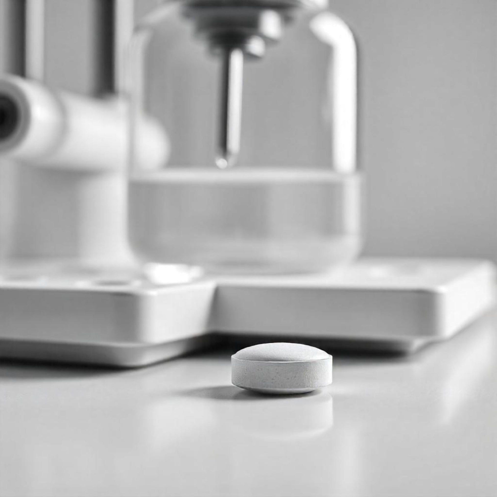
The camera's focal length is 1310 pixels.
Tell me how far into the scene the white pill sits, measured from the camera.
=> 14.3 cm
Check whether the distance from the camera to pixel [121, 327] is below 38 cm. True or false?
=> True
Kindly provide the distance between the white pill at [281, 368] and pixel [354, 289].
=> 2.8 cm
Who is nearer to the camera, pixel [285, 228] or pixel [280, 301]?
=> Pixel [280, 301]
